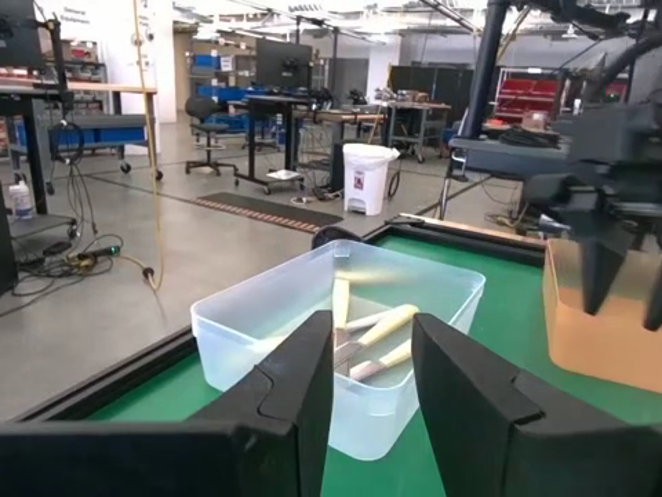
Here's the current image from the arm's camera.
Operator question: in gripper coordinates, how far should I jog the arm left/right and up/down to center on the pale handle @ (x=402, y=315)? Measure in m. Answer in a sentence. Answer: Shift 0.064 m right and 0.177 m down.
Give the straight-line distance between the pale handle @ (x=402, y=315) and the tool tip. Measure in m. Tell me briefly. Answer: My estimate: 0.392 m.
